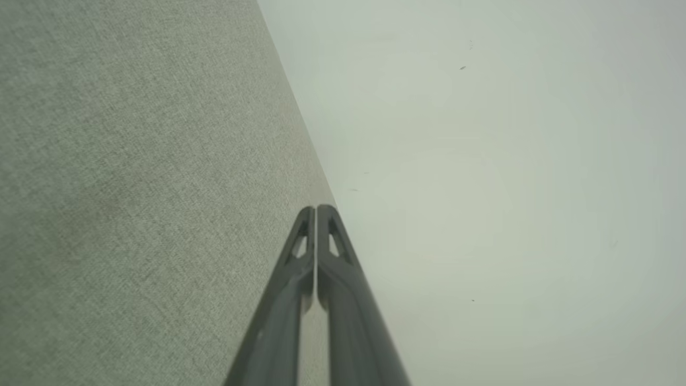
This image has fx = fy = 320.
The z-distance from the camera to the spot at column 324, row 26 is 53.3 centimeters.
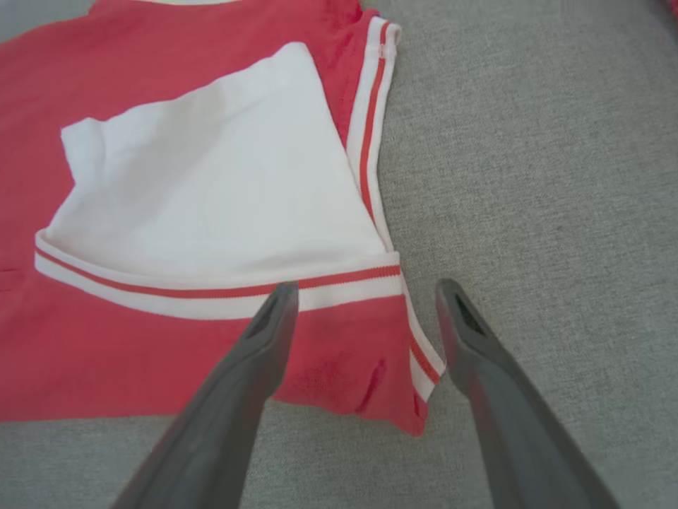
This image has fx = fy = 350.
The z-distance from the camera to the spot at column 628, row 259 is 12.0 centimeters.
